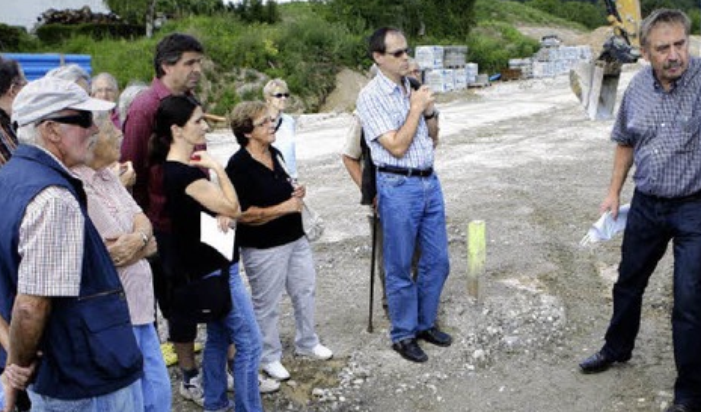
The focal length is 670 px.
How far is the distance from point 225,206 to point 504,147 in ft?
32.6

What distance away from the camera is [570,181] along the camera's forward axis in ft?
30.3

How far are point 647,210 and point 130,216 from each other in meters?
2.69

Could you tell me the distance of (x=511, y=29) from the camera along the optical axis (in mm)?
41652

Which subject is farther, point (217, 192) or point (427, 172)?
point (427, 172)

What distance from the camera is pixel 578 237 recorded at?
22.1ft

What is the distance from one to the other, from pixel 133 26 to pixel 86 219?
28905mm

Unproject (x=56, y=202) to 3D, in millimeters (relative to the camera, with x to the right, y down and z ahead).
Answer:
(-913, -9, 2127)

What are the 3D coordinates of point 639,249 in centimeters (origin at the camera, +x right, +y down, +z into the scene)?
(166, 25, 377)

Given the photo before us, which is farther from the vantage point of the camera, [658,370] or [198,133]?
[658,370]

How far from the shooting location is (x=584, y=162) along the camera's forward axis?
34.8ft

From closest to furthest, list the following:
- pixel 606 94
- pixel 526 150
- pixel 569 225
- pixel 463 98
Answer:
1. pixel 606 94
2. pixel 569 225
3. pixel 526 150
4. pixel 463 98

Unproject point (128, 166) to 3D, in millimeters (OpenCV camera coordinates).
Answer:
(-1225, -217, 3772)

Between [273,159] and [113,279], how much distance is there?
72.4 inches

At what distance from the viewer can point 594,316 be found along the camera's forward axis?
499 cm

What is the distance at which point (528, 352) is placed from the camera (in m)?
4.49

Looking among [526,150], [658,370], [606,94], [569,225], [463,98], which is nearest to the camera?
[658,370]

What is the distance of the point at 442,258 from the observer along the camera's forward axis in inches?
180

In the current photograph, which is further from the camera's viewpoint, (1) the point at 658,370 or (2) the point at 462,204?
(2) the point at 462,204

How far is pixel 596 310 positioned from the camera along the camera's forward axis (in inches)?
200

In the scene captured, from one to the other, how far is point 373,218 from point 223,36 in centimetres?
1948

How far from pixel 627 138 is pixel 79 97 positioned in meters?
2.93

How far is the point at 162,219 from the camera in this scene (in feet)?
12.1
